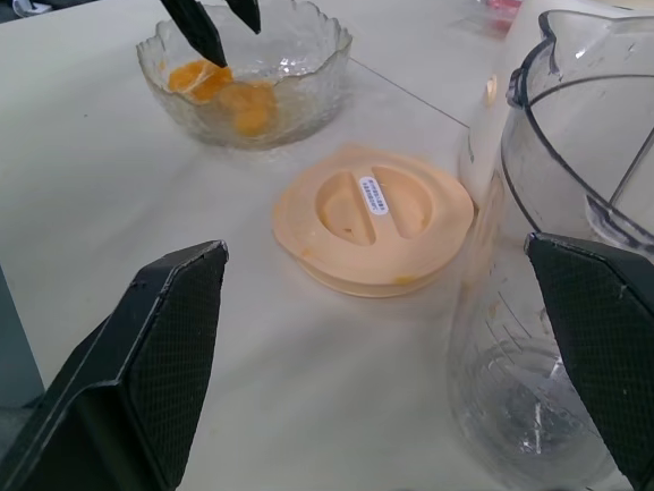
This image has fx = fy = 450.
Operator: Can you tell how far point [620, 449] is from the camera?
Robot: 2.8 inches
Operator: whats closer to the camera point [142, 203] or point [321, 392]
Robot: point [321, 392]
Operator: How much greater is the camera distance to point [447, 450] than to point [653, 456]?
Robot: 6.1 inches
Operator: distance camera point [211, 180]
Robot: 14.2 inches
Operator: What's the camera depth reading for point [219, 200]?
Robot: 13.6 inches
